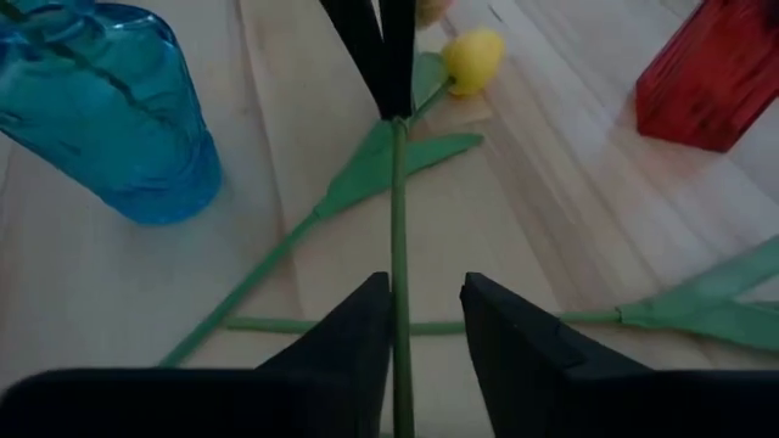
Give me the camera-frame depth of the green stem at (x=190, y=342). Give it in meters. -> Estimated at 0.168 m.
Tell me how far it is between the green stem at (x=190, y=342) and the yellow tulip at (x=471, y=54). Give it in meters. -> 0.209 m or so.
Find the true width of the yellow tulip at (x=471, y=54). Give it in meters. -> 0.036 m, roughly.
